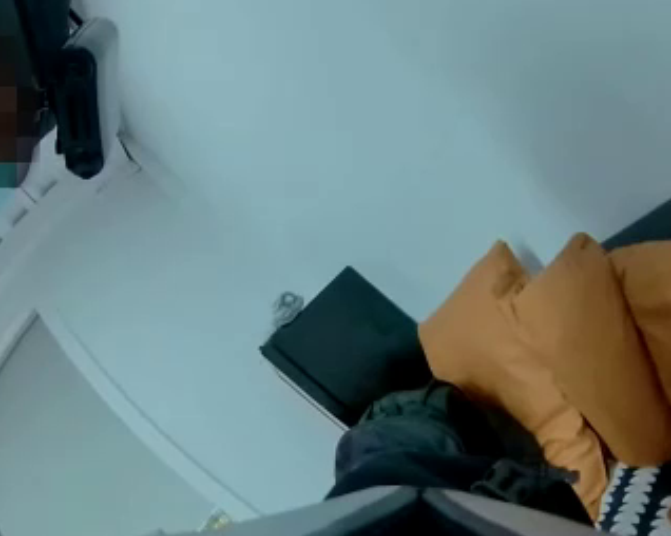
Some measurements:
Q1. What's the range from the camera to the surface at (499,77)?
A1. Around 411 millimeters

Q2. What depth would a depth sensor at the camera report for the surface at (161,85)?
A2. Around 1319 millimeters

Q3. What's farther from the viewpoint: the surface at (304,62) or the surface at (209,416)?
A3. The surface at (209,416)

